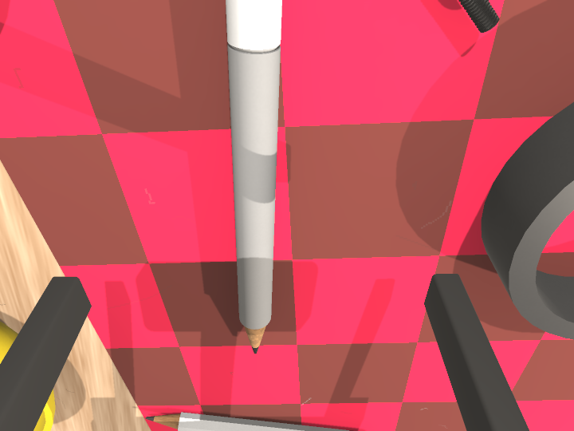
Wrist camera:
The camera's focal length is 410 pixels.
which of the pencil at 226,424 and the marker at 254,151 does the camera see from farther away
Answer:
The pencil.
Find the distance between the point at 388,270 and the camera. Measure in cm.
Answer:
16.0 centimeters.
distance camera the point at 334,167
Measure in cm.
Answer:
13.1 centimeters.
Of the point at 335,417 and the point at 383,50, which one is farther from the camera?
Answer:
The point at 335,417.
